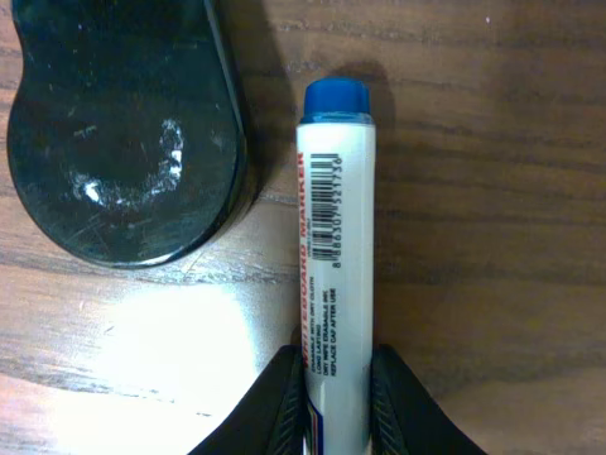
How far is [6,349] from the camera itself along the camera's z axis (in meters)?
0.11

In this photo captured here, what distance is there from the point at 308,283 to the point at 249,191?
2.6 centimetres

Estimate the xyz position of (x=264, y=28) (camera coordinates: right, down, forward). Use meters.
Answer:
(-0.008, -0.043, 0.089)

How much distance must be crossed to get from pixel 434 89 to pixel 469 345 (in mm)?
60

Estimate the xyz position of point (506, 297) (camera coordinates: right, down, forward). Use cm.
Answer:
(4.8, 1.6, 9.2)

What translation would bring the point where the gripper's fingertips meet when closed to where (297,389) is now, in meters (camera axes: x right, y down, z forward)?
(-0.009, -0.004, -0.017)

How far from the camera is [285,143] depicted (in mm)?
92

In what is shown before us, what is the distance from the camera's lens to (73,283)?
102 millimetres

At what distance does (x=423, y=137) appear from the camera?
0.291ft

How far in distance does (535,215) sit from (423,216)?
2.5cm

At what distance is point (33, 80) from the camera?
0.08 m

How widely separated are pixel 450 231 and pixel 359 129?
0.113ft

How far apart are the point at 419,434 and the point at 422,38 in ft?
0.25

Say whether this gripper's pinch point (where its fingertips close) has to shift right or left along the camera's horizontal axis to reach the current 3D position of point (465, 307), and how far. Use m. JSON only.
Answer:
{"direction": "right", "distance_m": 0.030}

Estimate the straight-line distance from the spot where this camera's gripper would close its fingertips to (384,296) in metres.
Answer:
0.02

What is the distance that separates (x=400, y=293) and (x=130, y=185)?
6.1 cm

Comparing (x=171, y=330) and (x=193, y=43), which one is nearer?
(x=193, y=43)

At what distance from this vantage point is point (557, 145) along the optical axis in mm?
86

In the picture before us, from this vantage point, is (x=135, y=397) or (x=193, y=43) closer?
(x=193, y=43)

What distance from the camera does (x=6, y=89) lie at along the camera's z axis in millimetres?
97

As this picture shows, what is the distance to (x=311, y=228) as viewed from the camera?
7.8 cm

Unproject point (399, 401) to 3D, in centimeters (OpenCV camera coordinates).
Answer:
(1.6, 2.9, 6.7)

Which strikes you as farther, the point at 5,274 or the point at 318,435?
the point at 5,274

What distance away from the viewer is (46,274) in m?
0.10
